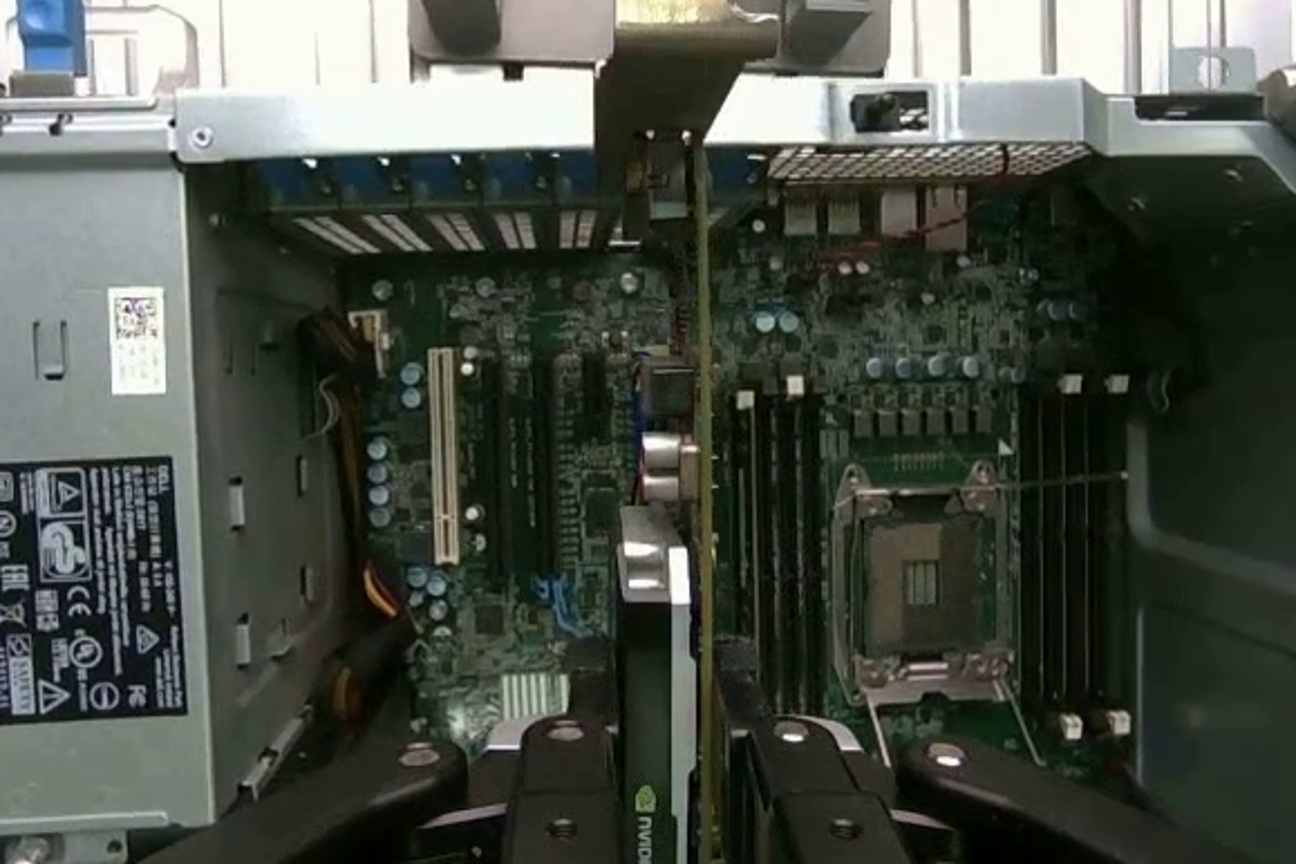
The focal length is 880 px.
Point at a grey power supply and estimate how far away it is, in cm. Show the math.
Position in the image: (63, 518)
Opposite edges: (112, 114), (142, 830)
Size in pixels = sqrt((142 - 112)^2 + (830 - 114)^2) = 717 px
True size: about 17.4 cm
Distance = focal length * true size / size in pixels = 880 * 17.4 / 717 = 21.4 cm
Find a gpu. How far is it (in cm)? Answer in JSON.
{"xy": [652, 605], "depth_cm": 13.1}
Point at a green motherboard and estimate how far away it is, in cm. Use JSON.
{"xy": [907, 359], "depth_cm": 36.3}
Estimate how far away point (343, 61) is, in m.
0.375
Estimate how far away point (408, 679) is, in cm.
34.6
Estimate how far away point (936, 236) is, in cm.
33.9
